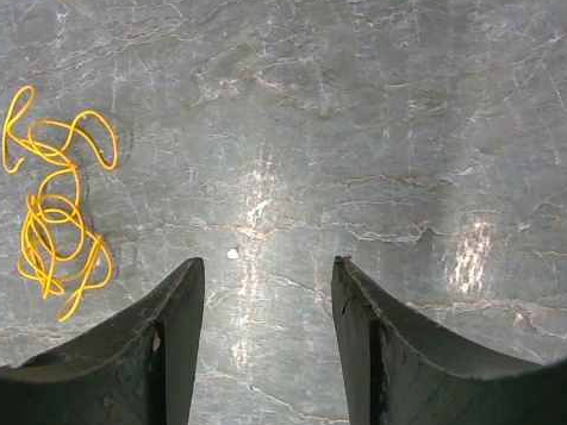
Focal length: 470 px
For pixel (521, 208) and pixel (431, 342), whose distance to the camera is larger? pixel (521, 208)
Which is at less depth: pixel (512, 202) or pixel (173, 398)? pixel (173, 398)
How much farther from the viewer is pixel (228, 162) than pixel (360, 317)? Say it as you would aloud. one hundred seventy-three millimetres
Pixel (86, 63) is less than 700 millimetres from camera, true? yes
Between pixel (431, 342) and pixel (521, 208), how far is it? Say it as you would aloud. one hundred seventy-six millimetres
